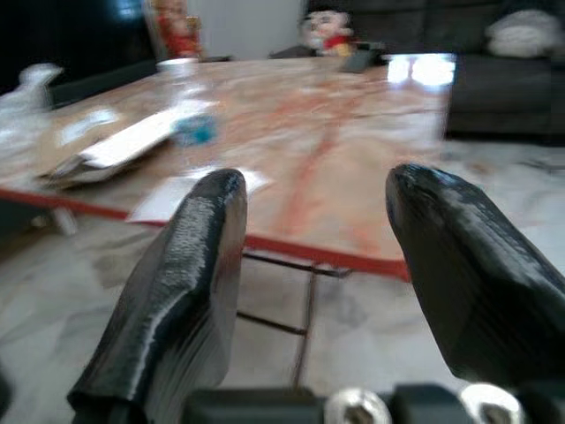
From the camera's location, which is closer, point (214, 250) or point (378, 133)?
point (214, 250)

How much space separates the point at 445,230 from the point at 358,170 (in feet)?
1.128

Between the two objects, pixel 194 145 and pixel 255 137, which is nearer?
pixel 194 145

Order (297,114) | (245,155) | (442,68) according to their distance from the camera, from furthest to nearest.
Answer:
(442,68)
(297,114)
(245,155)

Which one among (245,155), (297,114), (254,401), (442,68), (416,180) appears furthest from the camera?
(442,68)

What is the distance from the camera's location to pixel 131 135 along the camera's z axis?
0.471 meters

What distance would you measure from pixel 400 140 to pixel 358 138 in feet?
0.177

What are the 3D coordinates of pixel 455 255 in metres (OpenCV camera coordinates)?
(0.032, 0.009, 0.064)

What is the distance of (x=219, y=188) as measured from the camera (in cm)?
7.5

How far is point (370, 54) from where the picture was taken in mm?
821

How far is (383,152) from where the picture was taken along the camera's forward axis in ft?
1.434

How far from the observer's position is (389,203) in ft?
0.312

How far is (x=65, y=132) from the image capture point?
1.782 feet

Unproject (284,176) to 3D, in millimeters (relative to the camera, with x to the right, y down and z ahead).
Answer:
(7, -36, 411)

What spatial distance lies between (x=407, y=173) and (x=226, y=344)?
0.054 metres

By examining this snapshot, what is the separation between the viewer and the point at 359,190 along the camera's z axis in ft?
1.204

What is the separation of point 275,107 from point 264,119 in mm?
67

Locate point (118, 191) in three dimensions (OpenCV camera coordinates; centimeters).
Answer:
(-19.1, -1.9, 42.9)

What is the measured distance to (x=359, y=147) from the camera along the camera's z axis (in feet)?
1.492

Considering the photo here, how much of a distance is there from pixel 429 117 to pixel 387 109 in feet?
0.244

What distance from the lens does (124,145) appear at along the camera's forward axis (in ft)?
1.447

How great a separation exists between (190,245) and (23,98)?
0.763m

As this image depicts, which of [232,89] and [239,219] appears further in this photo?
[232,89]
